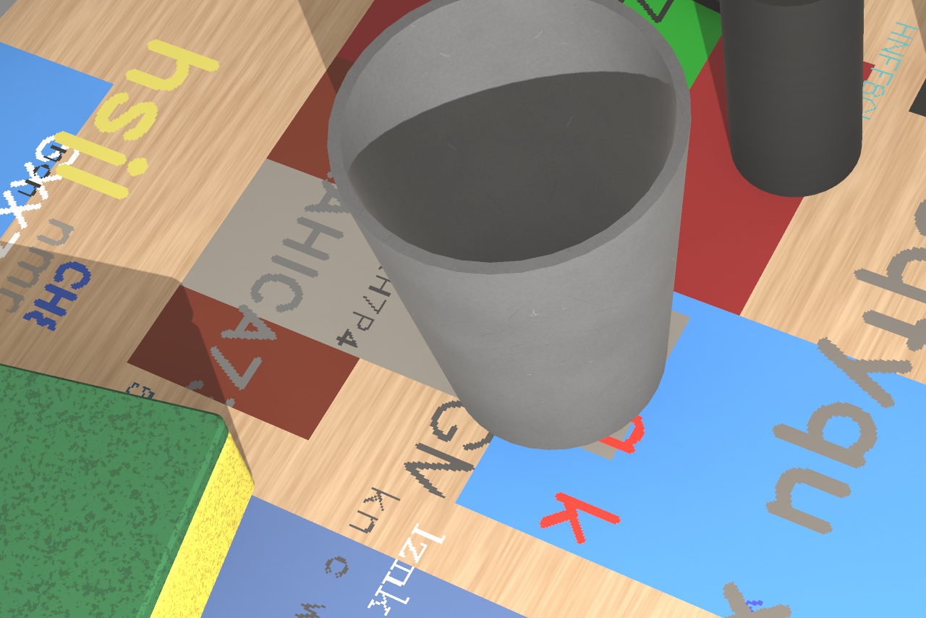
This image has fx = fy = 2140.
**Question:** Is the spot at (884, 344) located more distant from the camera compared to the spot at (509, 320)?
**Answer:** yes

**Question:** How far from the camera would you say the cup @ (521, 181) is? In inches, please. Just the number.
**Answer:** 21.1

**Question:** Estimate the distance from the camera to the spot at (726, 76). In inches, please. Just the number.
**Answer:** 21.5

